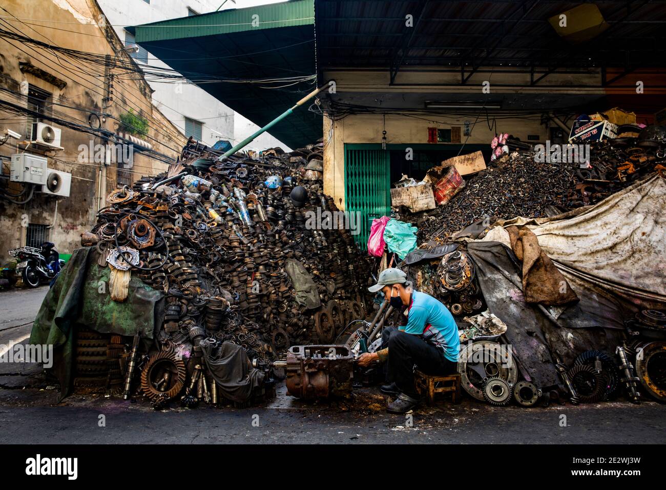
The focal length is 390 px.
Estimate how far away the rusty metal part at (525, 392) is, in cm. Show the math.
Endpoints: (512, 393), (541, 393)
Real span: about 34.6 cm
Apparent span = 541 - 512 = 29 px
Depth = focal length * real span / apparent span = 390 * 34.6 / 29 = 465.3 cm
